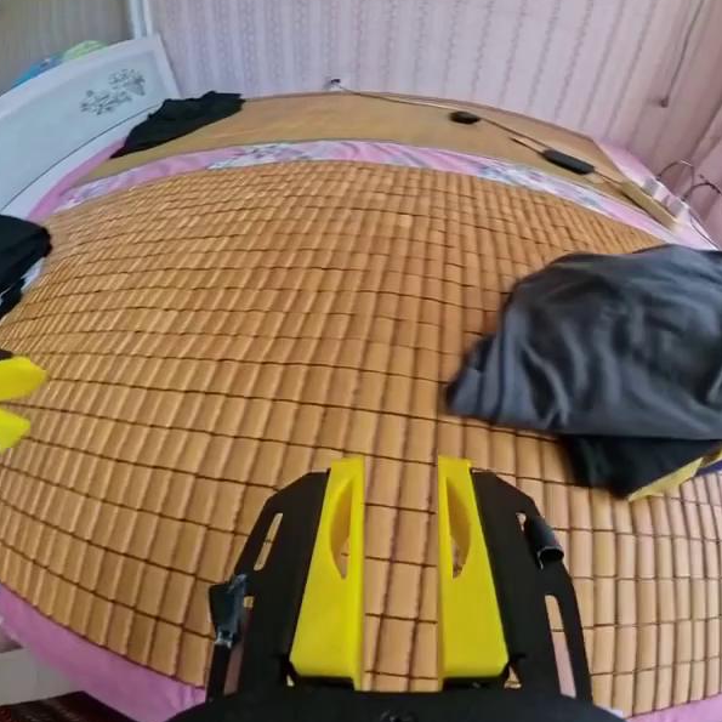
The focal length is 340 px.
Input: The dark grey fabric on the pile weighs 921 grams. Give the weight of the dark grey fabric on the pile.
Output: 921 grams
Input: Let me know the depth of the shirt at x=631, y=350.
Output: Roughly 0.258 m.
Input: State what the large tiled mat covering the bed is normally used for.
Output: It is normally used as a cool surface to lie or sleep on.
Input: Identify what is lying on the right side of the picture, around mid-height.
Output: It is a pile of fabric, probably clothing, with a dark grey piece on top.
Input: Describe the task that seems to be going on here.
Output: A gripper seems to be about to pick up or tidy clothes on a bed.
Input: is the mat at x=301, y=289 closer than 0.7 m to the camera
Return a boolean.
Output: True
